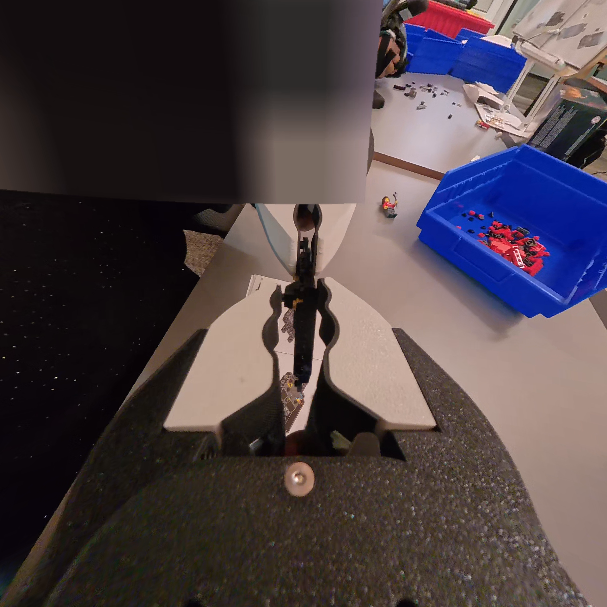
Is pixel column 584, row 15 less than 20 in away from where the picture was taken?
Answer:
Nope.
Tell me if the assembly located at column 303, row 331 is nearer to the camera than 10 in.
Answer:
Yep.
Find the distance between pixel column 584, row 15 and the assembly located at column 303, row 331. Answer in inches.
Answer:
My estimate is 46.1 in.
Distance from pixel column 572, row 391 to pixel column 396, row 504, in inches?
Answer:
Just about 15.7 in.
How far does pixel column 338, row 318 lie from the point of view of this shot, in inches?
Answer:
I'd estimate 3.9 in.
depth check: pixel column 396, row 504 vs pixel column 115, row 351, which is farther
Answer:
I'd go with pixel column 115, row 351.
